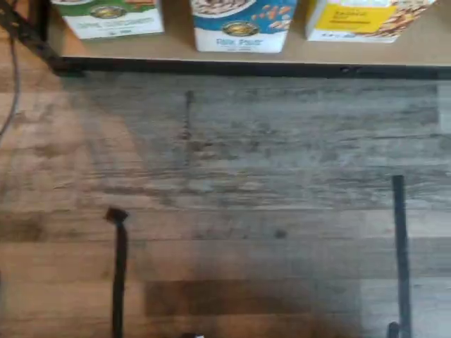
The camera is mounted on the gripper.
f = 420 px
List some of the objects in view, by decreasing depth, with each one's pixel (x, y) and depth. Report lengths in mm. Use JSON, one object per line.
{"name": "green cereal box", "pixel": [88, 19], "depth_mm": 568}
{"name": "yellow cereal box", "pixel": [378, 21], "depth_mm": 566}
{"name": "blue cereal box", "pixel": [260, 26], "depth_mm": 549}

